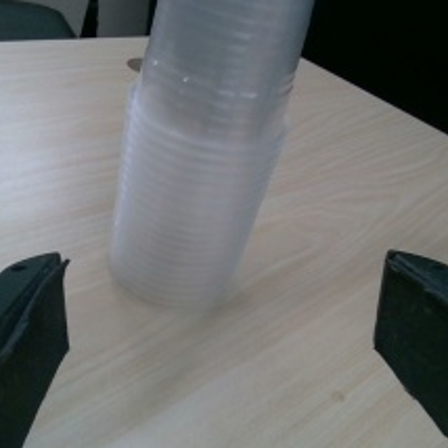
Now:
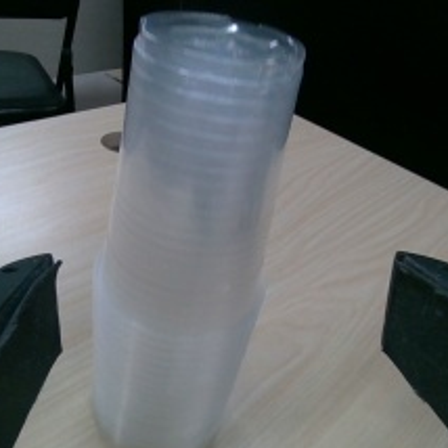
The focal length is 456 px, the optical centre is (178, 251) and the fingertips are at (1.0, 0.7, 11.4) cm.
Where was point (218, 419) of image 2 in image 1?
[228, 278]
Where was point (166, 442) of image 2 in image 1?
[178, 293]
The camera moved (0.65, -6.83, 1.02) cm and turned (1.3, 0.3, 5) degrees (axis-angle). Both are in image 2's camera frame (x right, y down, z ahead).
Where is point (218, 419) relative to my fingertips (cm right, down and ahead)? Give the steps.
Match in image 1: (228, 278)
Lens distortion: small
Without the rotation = (228, 278) rotated by (-1.3, -0.3, -5) degrees = (228, 284)
Shift in y = 284 - 419 = -135 px
Pixels from centre = 284 - 251 = 33 px
Depth = (focal length · move down - pixels from centre · move ahead) / shift = (456 · (-6.83) - 33 · 1.02) / (-135) = (-3114.48 - 33.66) / (-135) = -3148.14 / (-135) = 23.3 cm
Right of the camera = (x - centre x) · depth / focal length = (218 - 178) · 23.3 / 456 = 2.0 cm
Down from the camera = (y - centre y) · depth / focal length = (419 - 251) · 23.3 / 456 = 8.6 cm
From the fingertips = (right, down, depth) - fingertips = (2.0, 8.6, 23.3) - (1.0, 0.7, 11.4) = (1.0, 7.9, 11.9) cm
If I closed now, would that point be between the fingertips? no
